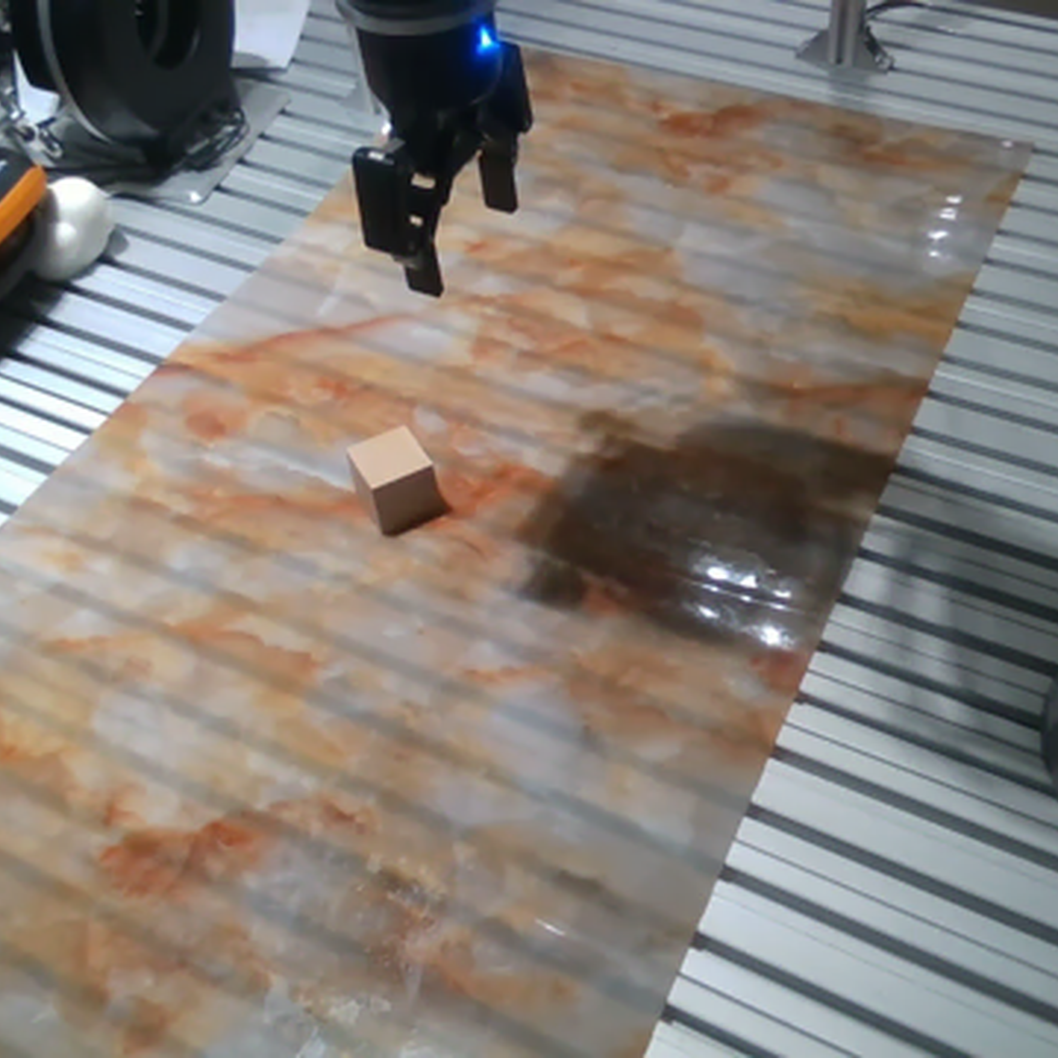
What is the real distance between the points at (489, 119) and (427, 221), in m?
0.071
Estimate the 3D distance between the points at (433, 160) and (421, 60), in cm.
6.3
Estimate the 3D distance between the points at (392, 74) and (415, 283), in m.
0.125
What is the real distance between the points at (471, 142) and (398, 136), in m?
0.056
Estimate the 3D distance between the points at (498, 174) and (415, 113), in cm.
11.9
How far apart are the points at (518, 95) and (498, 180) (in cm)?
5.6
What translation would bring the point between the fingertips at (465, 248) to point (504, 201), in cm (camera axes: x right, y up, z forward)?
2.2, 3.4, 1.9
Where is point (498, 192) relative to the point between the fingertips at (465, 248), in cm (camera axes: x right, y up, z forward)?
1.8, 3.9, 1.6
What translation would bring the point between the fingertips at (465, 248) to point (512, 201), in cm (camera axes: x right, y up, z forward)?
2.8, 3.3, 1.6
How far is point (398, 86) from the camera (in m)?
0.717
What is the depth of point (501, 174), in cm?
83.9
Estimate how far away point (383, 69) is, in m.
0.714
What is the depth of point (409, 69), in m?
0.707
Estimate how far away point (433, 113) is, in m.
0.738
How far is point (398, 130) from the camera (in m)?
0.741
